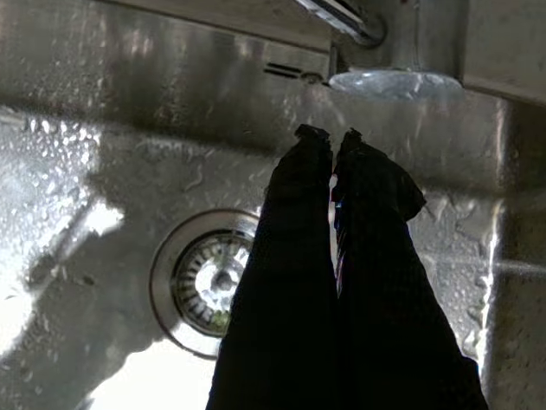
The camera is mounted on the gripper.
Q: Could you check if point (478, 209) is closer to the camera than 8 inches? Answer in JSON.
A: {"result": false}
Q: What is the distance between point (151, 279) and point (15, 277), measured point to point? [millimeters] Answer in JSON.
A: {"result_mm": 99}
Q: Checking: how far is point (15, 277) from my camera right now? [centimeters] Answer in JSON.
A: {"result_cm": 41.2}
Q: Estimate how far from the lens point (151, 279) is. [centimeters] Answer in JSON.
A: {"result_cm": 43.7}
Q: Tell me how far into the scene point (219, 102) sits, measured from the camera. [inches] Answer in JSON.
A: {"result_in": 13.9}
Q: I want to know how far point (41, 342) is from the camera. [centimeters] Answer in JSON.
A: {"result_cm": 41.6}
